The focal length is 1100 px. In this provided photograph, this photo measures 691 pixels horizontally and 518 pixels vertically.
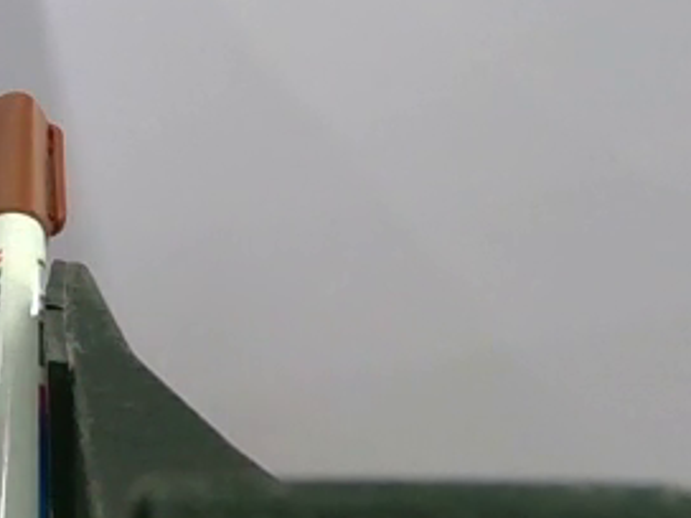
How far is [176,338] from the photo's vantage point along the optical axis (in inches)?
32.58

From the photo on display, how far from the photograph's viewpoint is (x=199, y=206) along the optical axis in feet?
2.74

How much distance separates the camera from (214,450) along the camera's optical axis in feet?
0.28

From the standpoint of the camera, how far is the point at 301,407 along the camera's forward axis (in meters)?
0.80

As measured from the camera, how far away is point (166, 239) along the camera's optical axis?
83.9 centimetres

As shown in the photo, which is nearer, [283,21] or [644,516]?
[644,516]

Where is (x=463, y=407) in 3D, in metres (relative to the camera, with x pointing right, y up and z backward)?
(0.072, -0.096, -0.778)

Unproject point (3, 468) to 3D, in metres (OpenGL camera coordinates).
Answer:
(-0.033, -0.021, -0.106)

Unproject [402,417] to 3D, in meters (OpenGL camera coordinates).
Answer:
(0.033, -0.106, -0.786)

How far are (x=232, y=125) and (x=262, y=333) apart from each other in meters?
0.16

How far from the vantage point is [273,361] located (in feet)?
2.65

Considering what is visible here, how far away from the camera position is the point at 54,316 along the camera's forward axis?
11.9cm

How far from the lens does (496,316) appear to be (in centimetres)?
78.0

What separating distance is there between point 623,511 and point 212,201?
80.5 cm

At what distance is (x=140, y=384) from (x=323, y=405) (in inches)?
27.72

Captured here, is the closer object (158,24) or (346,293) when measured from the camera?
(346,293)

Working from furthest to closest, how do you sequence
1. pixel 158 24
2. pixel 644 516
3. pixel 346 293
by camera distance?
pixel 158 24
pixel 346 293
pixel 644 516

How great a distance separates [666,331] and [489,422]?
12.2cm

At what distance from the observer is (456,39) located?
80.3 cm

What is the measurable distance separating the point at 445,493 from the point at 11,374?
89mm

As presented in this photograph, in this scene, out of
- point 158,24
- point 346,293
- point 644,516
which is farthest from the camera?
point 158,24

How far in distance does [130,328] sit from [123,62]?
0.705 feet
